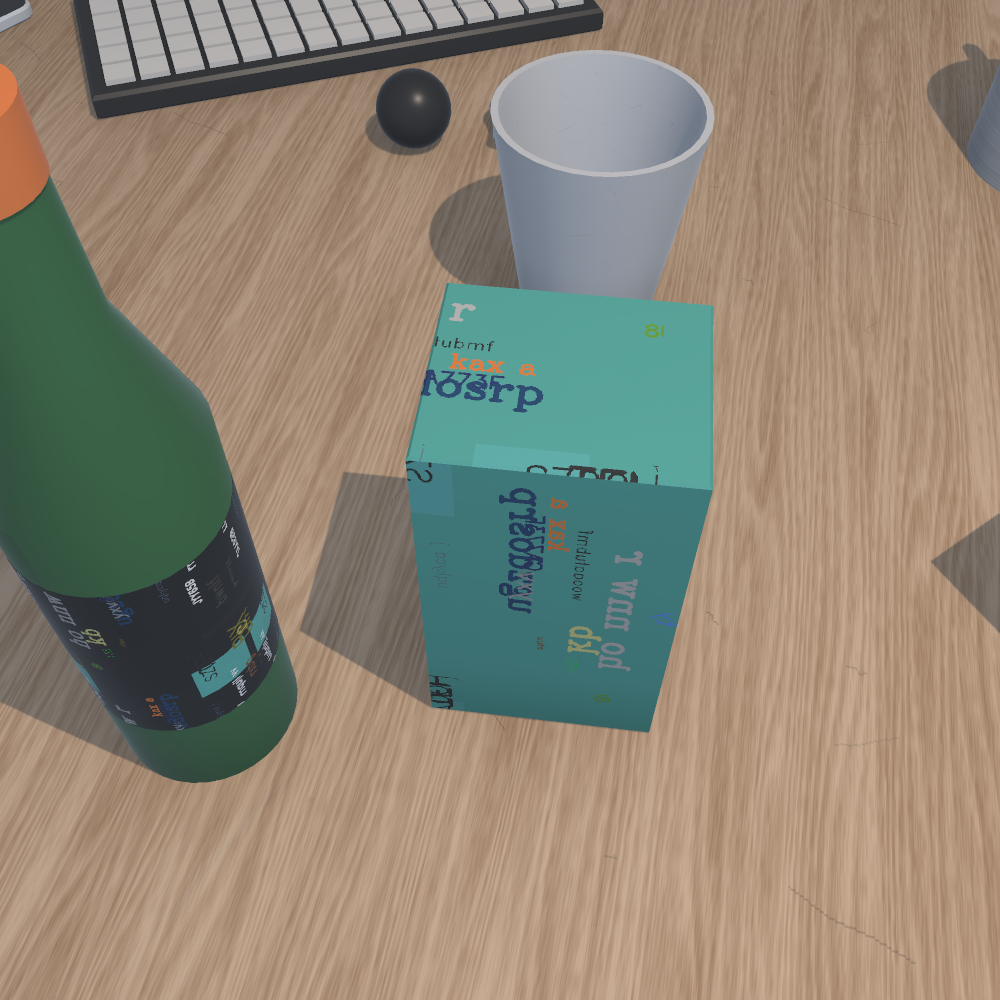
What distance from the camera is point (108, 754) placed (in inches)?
14.03

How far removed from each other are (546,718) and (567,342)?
141 mm

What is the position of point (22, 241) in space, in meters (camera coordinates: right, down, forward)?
(-0.090, -0.049, 0.198)

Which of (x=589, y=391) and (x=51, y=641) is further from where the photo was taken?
(x=51, y=641)

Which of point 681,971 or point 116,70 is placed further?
point 116,70

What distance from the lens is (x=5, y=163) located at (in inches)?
7.35

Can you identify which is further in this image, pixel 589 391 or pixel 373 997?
pixel 373 997

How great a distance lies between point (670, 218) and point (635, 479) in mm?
214

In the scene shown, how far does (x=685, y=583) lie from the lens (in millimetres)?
287

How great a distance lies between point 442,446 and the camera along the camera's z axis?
261 millimetres

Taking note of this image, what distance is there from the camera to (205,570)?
27.2 centimetres

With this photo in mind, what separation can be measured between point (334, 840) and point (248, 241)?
1.009 feet

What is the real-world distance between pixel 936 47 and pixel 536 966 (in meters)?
0.578

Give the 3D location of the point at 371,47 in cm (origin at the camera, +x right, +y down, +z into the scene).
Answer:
(-7.4, -26.0, 60.5)

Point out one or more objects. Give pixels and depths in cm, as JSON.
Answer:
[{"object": "ball", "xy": [413, 108], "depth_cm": 53.8}]

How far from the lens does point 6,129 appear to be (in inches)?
7.26

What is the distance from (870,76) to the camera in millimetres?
613

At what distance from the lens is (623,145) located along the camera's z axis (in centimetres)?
47.7
